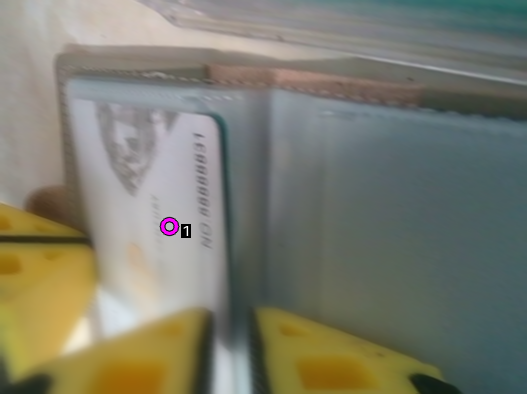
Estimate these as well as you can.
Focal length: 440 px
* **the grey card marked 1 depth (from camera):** 4 inches
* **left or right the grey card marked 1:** left
